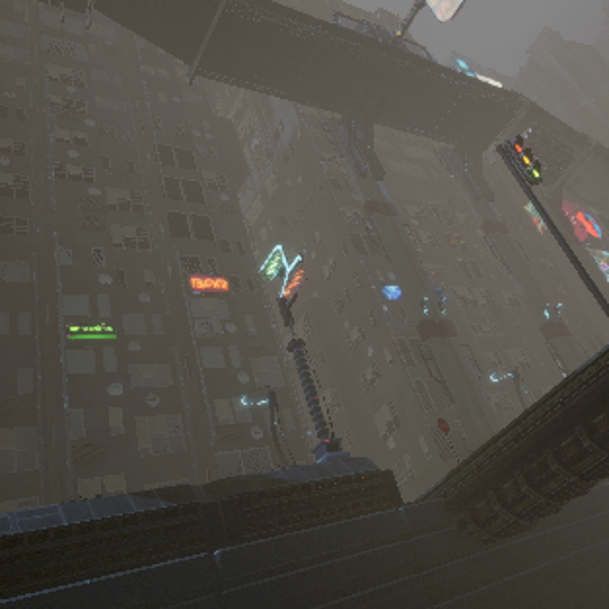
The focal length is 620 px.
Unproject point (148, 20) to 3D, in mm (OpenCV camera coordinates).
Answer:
(-8329, -15655, 34172)

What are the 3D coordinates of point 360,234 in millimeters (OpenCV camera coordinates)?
(4256, -5247, 44829)

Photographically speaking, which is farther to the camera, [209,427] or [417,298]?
[417,298]

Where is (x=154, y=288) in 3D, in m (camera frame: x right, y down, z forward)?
(-7.82, -1.14, 36.08)

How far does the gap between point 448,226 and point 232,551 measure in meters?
40.8

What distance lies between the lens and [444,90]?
41130mm

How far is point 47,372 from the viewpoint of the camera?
30319 mm

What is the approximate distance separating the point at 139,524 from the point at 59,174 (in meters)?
24.5

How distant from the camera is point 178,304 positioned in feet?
114

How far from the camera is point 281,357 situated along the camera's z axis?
36.6 m

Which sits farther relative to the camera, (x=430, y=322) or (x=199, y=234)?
(x=199, y=234)

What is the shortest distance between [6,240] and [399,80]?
24.4m

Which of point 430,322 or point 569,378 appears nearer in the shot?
point 569,378

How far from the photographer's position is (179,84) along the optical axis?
1920 inches

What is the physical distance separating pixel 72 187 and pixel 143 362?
10.6 meters

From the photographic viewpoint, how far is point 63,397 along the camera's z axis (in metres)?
28.8

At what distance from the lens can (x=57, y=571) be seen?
16218 mm

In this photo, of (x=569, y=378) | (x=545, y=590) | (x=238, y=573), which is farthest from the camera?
(x=545, y=590)

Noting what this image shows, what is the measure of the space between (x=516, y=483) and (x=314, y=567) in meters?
6.19

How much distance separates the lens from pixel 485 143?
45578 millimetres

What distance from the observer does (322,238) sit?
46628mm

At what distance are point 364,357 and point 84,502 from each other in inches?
1014

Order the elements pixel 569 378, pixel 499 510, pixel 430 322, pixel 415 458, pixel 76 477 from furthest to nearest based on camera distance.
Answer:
pixel 415 458 > pixel 430 322 > pixel 76 477 > pixel 499 510 > pixel 569 378
